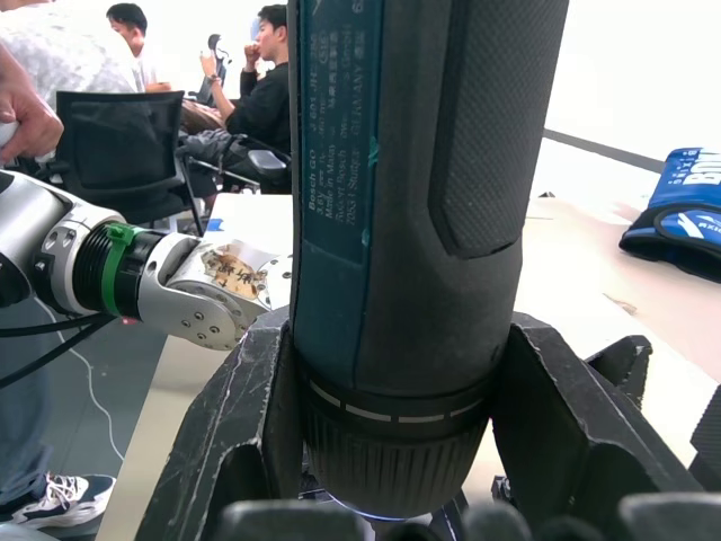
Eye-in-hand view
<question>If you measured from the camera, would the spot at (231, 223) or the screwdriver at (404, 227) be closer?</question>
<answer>screwdriver at (404, 227)</answer>
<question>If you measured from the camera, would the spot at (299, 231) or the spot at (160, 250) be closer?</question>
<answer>spot at (299, 231)</answer>
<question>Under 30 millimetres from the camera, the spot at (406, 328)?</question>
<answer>No</answer>
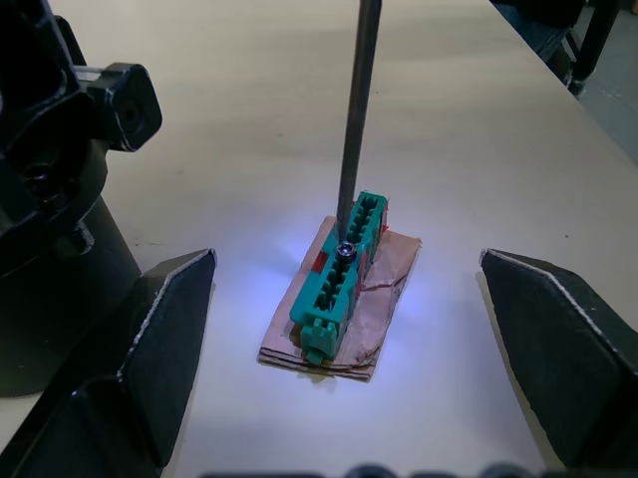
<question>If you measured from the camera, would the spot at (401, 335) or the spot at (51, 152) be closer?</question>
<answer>spot at (51, 152)</answer>
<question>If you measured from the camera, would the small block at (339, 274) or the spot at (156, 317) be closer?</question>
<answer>spot at (156, 317)</answer>
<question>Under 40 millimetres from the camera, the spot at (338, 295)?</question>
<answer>No</answer>
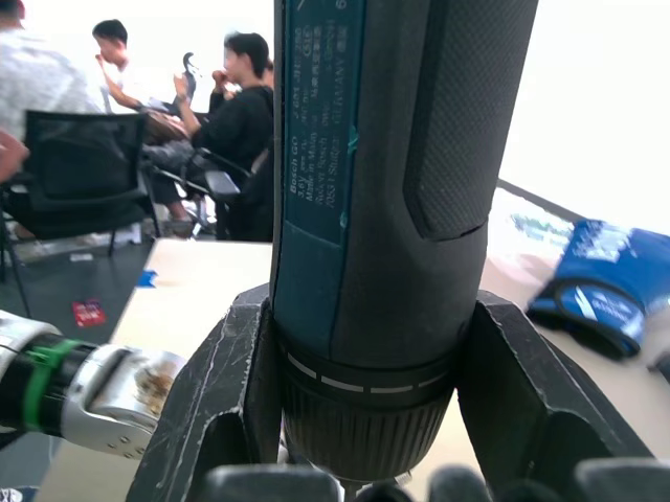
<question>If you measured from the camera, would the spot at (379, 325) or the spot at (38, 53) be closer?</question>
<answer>spot at (379, 325)</answer>
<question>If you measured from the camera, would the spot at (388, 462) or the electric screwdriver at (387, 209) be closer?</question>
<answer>electric screwdriver at (387, 209)</answer>
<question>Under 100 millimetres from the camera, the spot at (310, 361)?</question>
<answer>Yes</answer>
